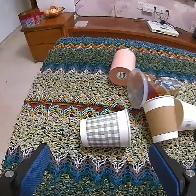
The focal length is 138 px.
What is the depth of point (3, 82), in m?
1.300
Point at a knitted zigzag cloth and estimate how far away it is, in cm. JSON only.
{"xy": [97, 181], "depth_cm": 23.1}
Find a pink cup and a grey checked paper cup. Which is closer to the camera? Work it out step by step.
Pink cup: pixel (122, 64), depth ≈ 31.4 cm
Grey checked paper cup: pixel (105, 129), depth ≈ 22.3 cm
Comparison: 22.3 < 31.4
Answer: grey checked paper cup
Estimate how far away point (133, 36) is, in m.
1.160
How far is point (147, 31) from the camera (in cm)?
115.0
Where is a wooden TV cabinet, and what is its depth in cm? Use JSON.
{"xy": [131, 29], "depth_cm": 115.6}
